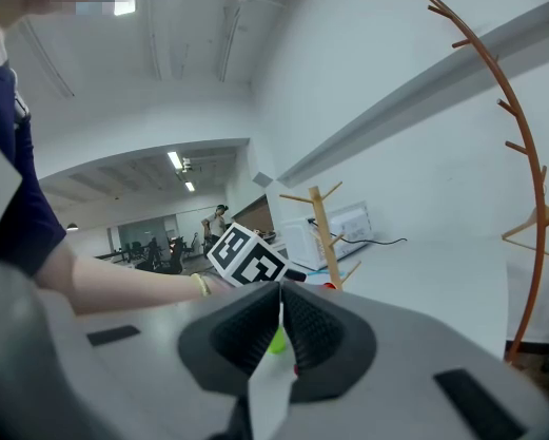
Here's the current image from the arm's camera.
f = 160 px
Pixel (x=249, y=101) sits 193 cm from the camera.
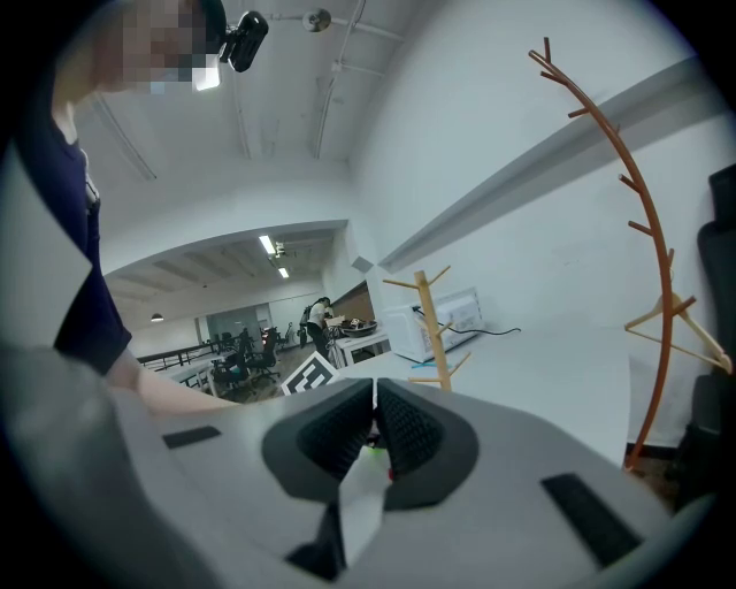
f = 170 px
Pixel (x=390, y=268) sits 199 cm from the camera.
